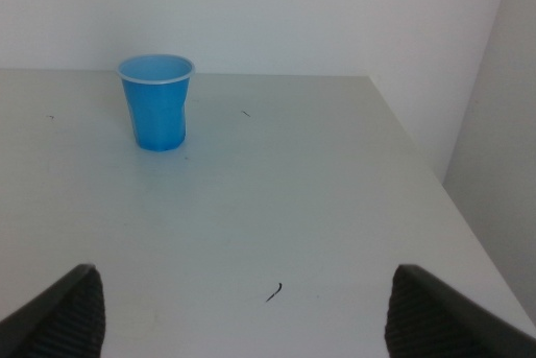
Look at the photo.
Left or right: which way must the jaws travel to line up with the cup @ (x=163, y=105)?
Left

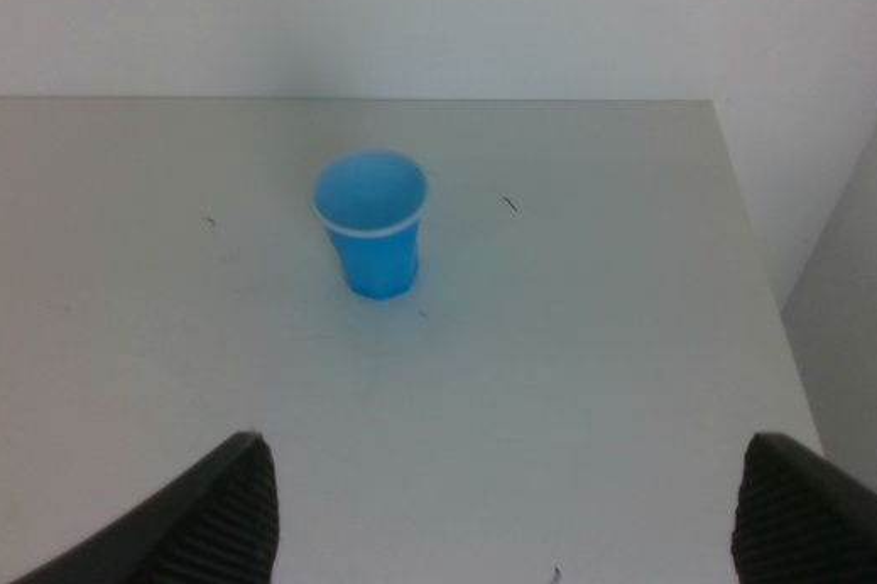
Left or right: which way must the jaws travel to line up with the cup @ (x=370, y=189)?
Left

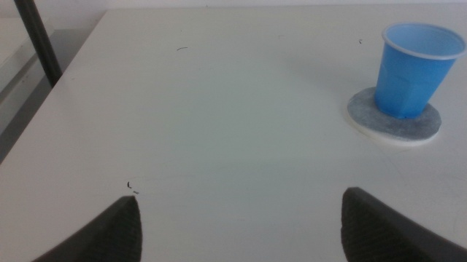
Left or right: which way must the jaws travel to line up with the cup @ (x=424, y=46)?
Right

